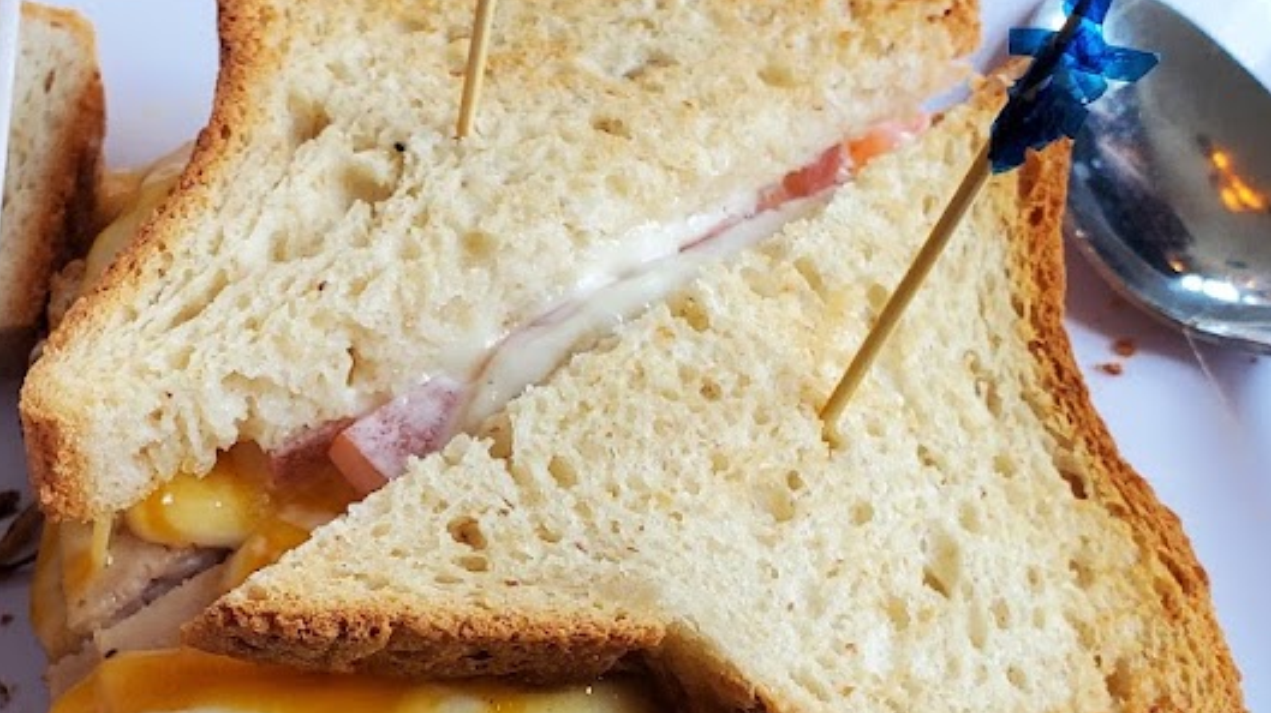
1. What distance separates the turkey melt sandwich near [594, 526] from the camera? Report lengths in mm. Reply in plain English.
Its depth is about 283 millimetres.
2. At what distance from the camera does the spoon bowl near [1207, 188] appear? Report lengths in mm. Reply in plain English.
Its depth is about 341 millimetres.
